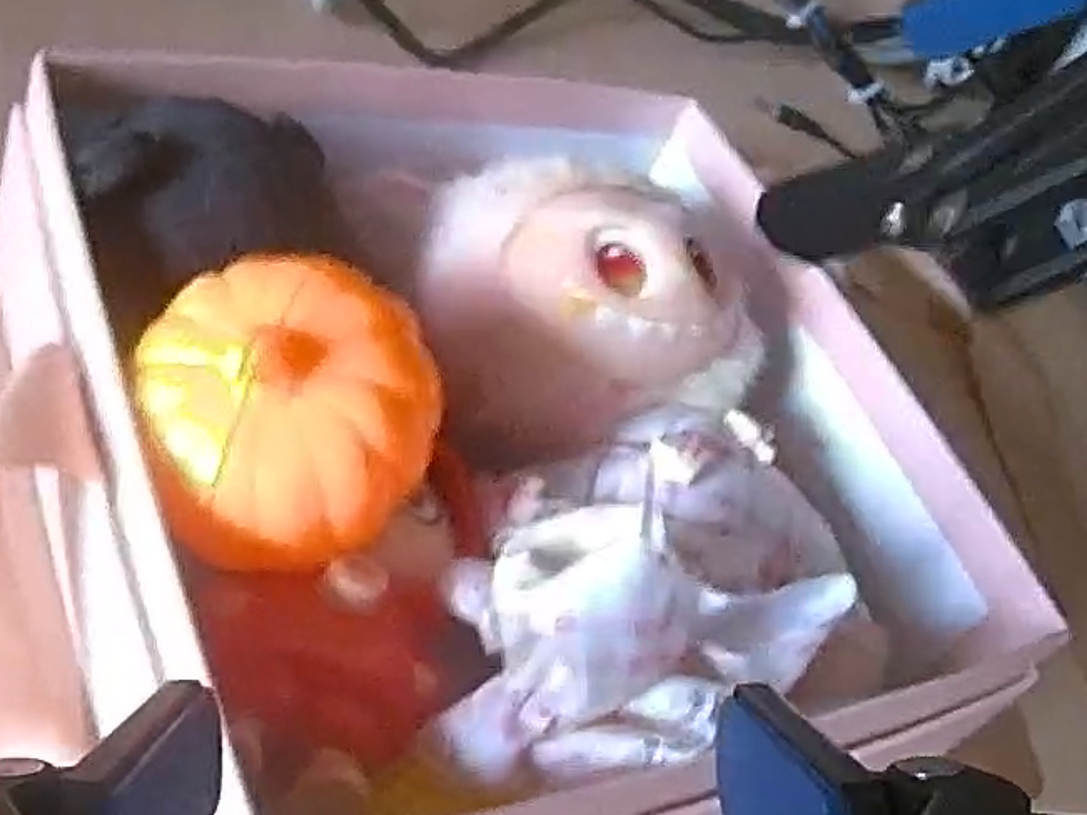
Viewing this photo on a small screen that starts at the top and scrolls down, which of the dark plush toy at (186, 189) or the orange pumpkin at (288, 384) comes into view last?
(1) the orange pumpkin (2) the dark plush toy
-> 1
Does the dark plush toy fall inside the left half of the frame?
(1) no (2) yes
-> 2
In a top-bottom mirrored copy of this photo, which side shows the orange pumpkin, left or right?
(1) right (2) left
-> 2
